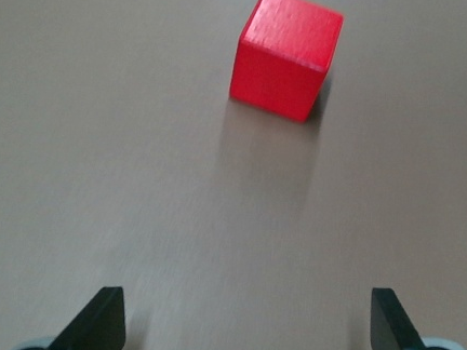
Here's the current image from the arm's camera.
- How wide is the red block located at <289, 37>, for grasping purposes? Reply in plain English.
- Looks like 1.9 inches.
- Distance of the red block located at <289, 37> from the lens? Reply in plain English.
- 8.9 inches or so.
